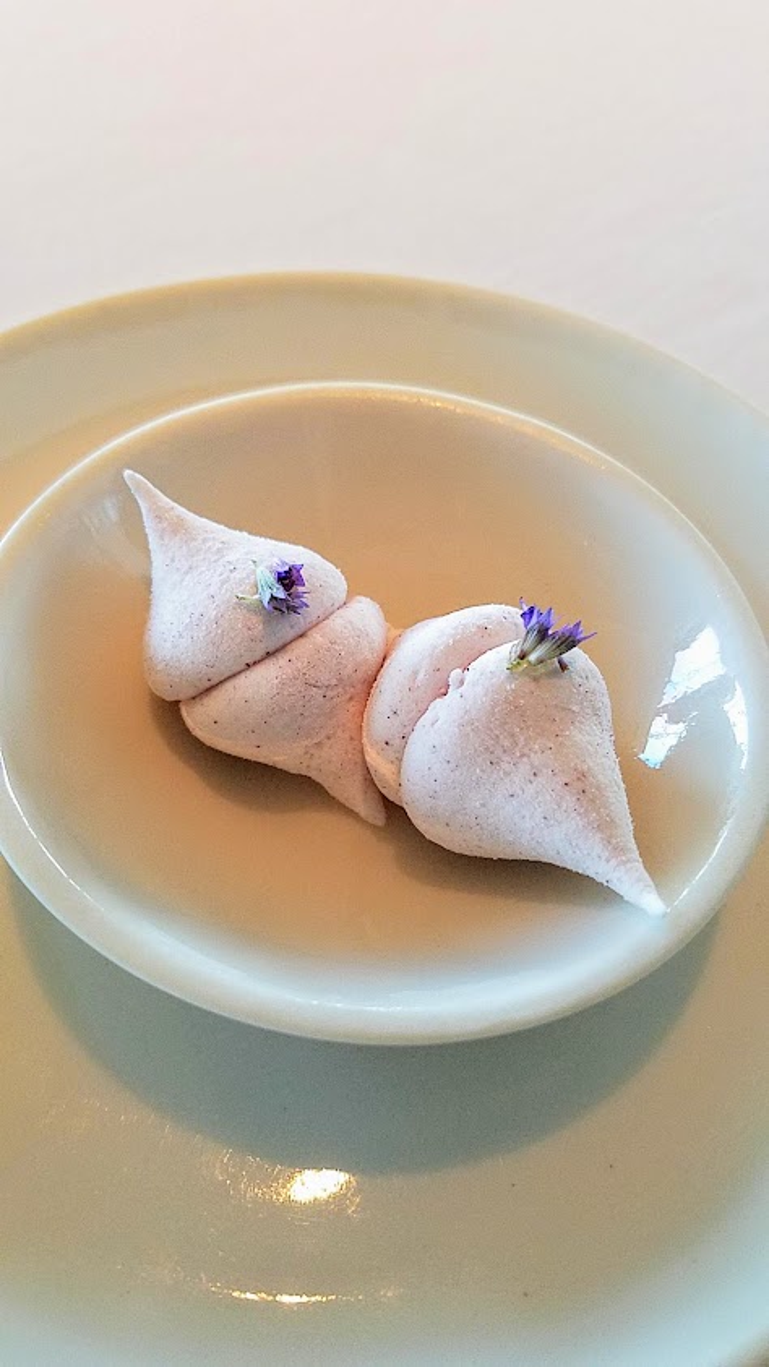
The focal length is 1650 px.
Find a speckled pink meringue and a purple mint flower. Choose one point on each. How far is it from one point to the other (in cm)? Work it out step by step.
Speckled pink meringue: pixel (258, 652), depth ≈ 21.8 cm
Purple mint flower: pixel (544, 639), depth ≈ 20.3 cm
Difference in the image plane ≈ 3.6 cm
Depth difference = 21.8 - 20.3 = 1.5 cm
Total distance = sqrt(difference in the image plane^2 + depth difference^2) = sqrt(3.6^2 + 1.5^2) = 3.9 cm
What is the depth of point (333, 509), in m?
0.254
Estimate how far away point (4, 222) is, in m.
0.297
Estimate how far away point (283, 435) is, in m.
0.248
